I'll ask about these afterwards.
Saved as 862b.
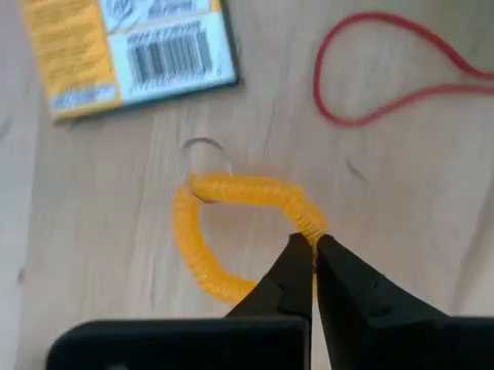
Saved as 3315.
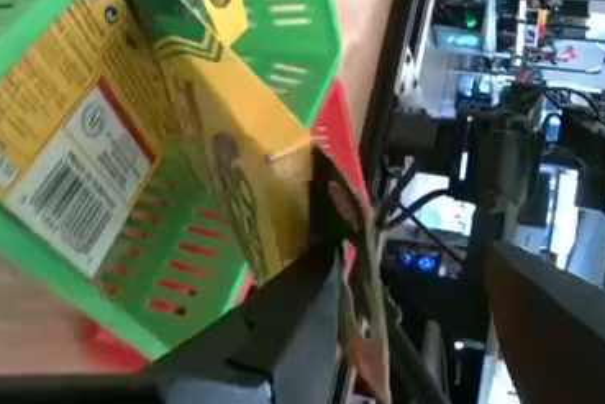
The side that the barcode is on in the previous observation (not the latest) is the left.
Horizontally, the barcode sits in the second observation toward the left.
